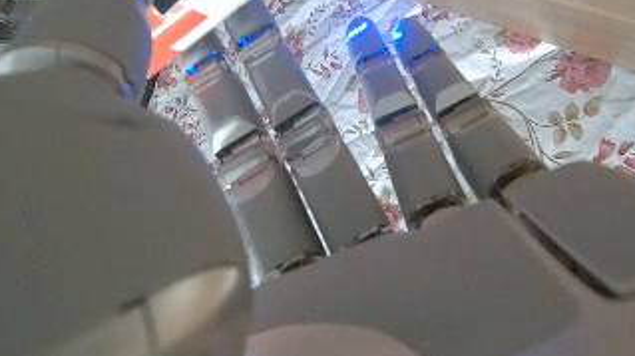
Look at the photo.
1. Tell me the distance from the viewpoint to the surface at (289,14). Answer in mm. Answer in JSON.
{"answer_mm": 761}
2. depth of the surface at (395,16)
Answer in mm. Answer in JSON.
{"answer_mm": 656}
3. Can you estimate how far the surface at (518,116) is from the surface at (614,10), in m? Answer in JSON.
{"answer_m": 0.210}
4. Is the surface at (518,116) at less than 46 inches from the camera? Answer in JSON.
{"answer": true}
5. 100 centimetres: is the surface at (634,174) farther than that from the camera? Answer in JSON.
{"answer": false}
